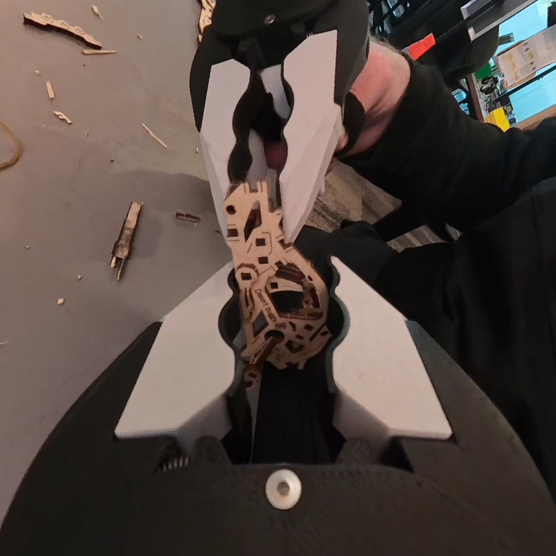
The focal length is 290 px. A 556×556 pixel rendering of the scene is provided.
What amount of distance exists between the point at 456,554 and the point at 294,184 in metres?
0.12

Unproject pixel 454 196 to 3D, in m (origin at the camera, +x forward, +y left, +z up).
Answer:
(0.317, -0.198, 0.089)

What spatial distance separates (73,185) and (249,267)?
143mm

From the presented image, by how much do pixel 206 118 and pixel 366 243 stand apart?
0.897 ft

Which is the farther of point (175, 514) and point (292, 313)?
point (292, 313)

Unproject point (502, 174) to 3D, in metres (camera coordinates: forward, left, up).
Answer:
(0.306, -0.243, 0.111)

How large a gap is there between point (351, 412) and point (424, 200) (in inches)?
12.90

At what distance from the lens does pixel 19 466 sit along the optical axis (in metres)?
0.13

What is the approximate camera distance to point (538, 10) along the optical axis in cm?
316.5

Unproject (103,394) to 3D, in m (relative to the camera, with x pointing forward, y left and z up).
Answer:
(0.070, 0.042, -0.028)

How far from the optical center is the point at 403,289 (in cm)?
28.7

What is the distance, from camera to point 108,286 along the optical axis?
0.18 meters

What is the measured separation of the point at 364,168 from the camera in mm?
306

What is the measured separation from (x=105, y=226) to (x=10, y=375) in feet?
0.31

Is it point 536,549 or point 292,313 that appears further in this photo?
point 292,313

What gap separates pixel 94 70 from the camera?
0.21 meters

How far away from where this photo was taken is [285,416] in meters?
0.24

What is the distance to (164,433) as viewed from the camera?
0.200 feet

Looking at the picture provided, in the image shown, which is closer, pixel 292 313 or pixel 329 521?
pixel 329 521

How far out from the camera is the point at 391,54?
0.20 meters

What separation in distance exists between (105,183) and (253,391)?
18.4 cm
